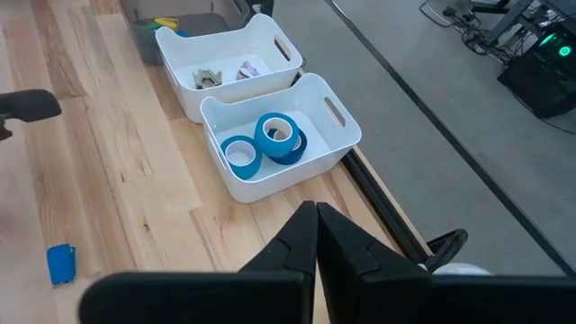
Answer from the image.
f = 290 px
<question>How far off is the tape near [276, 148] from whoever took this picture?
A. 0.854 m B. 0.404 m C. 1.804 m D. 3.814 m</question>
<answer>B. 0.404 m</answer>
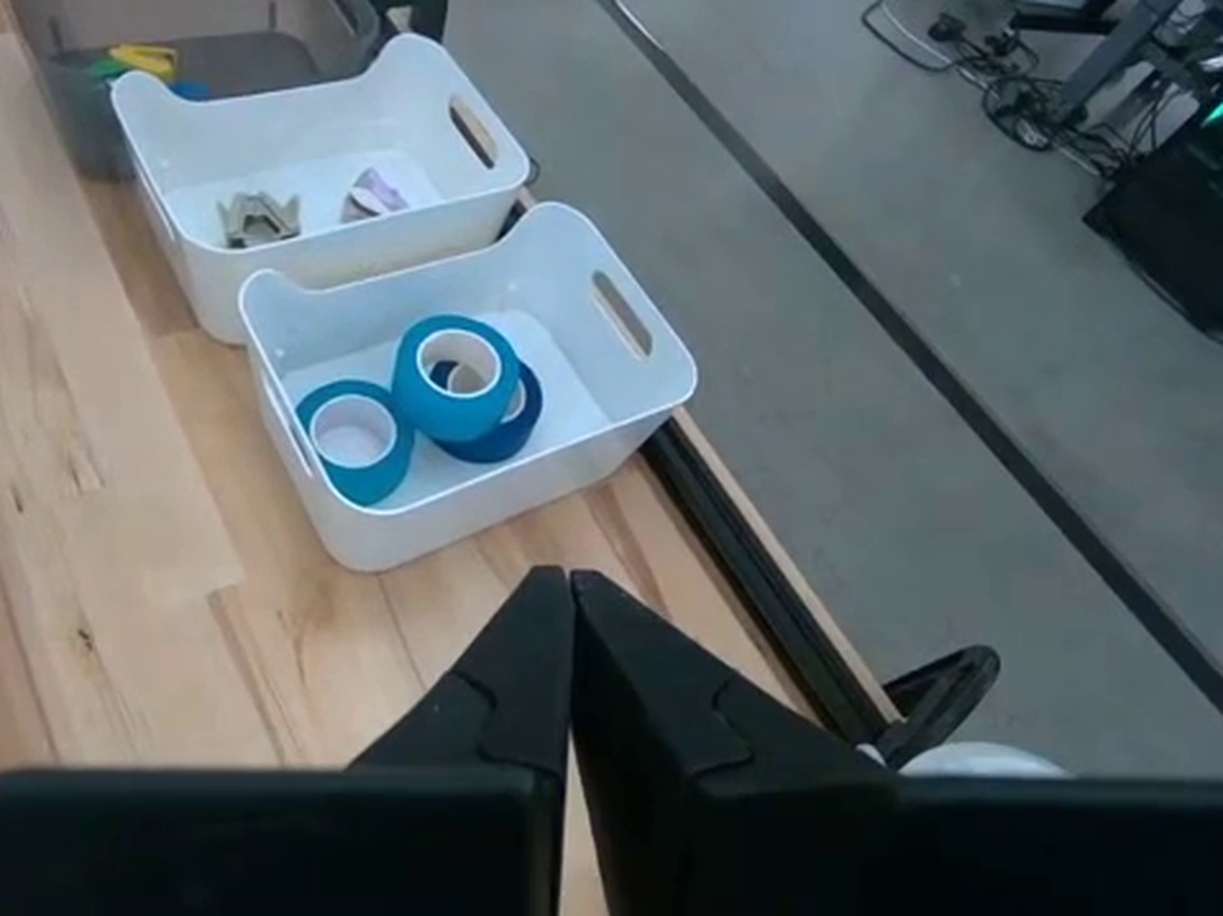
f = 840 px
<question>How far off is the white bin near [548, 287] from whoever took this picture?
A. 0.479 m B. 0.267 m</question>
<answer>A. 0.479 m</answer>
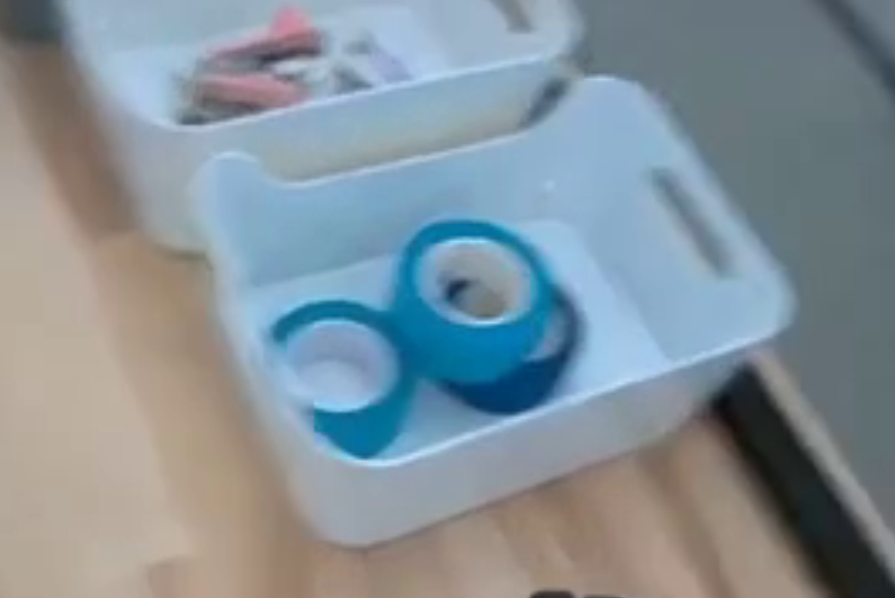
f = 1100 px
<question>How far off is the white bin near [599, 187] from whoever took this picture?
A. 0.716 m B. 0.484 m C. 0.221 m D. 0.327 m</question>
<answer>B. 0.484 m</answer>
